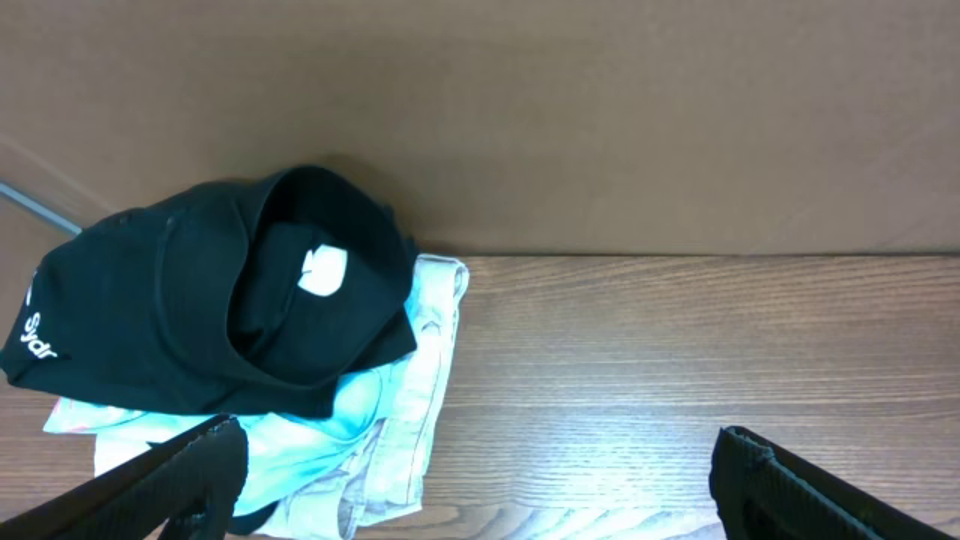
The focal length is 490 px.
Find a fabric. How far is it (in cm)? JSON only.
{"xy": [182, 323], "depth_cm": 27.0}
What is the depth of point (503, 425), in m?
0.465
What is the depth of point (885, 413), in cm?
46.1
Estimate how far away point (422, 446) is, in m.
0.362
